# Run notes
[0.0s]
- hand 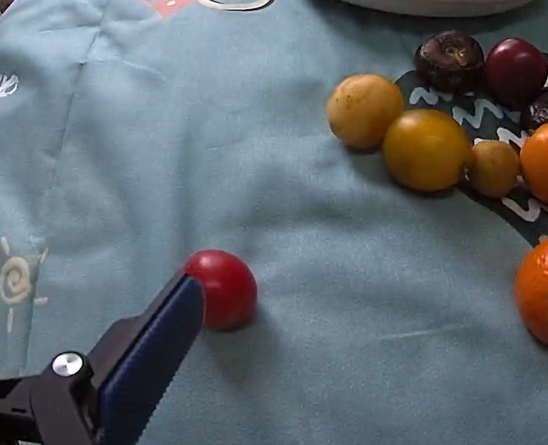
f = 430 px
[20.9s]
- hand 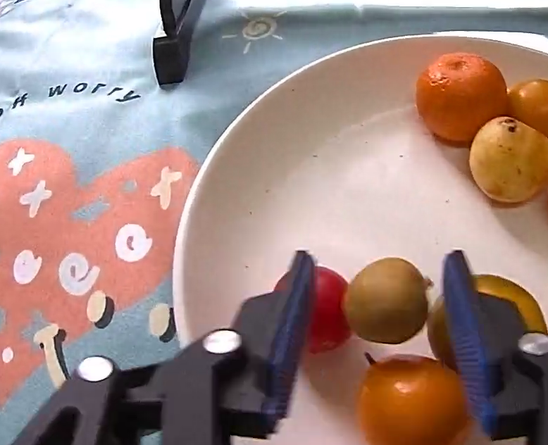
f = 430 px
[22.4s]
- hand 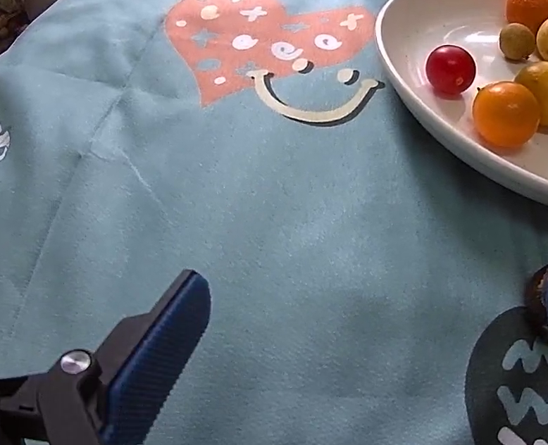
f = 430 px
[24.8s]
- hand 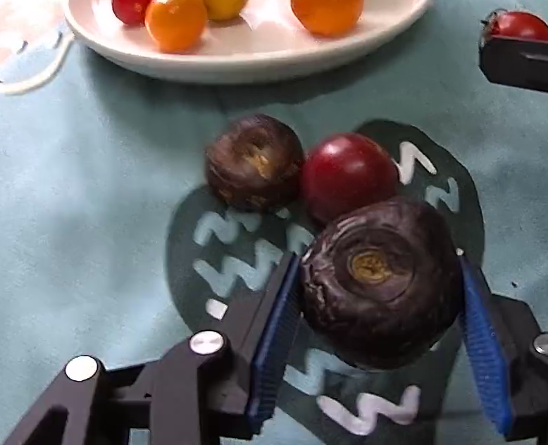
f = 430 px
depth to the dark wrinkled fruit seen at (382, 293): 102 millimeters.
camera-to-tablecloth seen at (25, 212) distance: 184 millimeters.
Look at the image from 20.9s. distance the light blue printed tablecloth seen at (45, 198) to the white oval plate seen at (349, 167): 156 millimeters.
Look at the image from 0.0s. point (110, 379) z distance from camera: 80 millimeters.
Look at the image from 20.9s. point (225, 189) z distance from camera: 175 millimeters.
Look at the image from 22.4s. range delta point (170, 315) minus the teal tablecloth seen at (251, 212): -96 millimeters.
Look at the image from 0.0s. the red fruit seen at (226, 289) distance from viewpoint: 159 millimeters.
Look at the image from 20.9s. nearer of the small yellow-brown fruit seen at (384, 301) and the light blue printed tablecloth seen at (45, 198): The small yellow-brown fruit.
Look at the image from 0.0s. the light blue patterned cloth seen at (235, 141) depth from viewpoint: 225 millimeters.
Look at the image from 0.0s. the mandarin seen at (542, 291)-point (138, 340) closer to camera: Point (138, 340).
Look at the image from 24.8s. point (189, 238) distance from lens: 180 millimeters.
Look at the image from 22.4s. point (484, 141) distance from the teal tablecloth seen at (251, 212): 130 millimeters.
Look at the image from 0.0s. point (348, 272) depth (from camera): 178 millimeters.
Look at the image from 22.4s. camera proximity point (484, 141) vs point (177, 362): Point (177, 362).
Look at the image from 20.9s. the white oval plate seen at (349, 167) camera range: 199 millimeters.
